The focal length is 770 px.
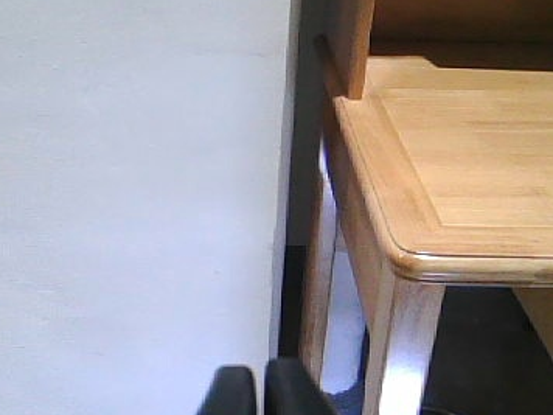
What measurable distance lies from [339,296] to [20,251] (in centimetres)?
53.8

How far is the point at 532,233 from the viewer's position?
57.1cm

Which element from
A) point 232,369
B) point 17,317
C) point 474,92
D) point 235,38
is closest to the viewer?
point 232,369

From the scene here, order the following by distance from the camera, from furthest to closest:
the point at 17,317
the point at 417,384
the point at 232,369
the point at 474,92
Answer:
the point at 17,317 > the point at 474,92 > the point at 417,384 > the point at 232,369

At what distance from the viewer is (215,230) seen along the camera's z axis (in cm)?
84.8

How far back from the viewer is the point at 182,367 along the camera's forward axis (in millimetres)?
938

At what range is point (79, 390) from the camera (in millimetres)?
946

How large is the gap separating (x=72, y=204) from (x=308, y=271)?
0.39 meters

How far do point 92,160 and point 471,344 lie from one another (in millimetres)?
1087

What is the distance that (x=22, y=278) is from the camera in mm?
863

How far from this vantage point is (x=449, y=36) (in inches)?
38.84

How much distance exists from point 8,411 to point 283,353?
42.4 cm

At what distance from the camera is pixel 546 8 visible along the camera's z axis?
978 millimetres

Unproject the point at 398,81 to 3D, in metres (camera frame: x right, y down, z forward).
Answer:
(0.133, -0.137, 0.846)

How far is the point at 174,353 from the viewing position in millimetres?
927

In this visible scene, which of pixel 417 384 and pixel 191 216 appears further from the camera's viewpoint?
pixel 191 216

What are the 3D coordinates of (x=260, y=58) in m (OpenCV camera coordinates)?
(-0.016, -0.145, 0.754)

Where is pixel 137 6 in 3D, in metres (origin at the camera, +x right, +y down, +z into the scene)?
(-0.130, -0.187, 0.724)

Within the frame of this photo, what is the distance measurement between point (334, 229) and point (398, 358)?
0.40 m

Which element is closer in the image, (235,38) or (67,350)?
(235,38)

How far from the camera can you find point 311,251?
1046mm

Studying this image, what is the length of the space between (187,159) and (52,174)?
143 mm
